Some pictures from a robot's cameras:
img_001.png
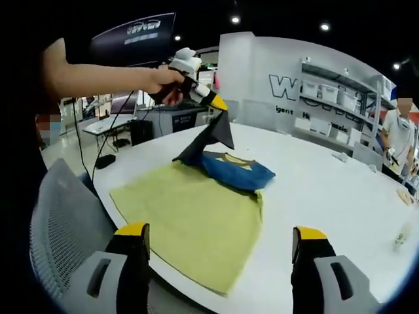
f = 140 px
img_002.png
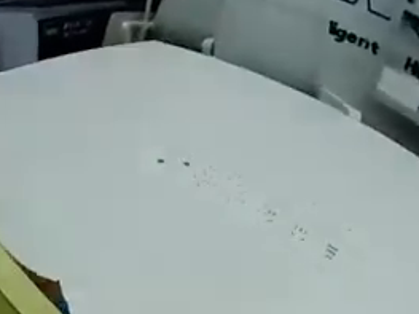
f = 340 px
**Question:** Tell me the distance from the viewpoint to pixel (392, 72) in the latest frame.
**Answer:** About 164.1 cm

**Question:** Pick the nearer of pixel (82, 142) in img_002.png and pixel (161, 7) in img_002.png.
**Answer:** Pixel (82, 142) in img_002.png

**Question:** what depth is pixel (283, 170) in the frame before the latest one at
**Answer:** About 48.4 cm

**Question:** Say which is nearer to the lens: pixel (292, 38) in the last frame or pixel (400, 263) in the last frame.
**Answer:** Pixel (400, 263) in the last frame

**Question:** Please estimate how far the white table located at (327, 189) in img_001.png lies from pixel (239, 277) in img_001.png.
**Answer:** About 42.1 cm

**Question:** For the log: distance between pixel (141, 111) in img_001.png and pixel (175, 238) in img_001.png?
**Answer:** About 299.5 cm

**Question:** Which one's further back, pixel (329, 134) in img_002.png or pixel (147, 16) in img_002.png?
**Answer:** Pixel (147, 16) in img_002.png

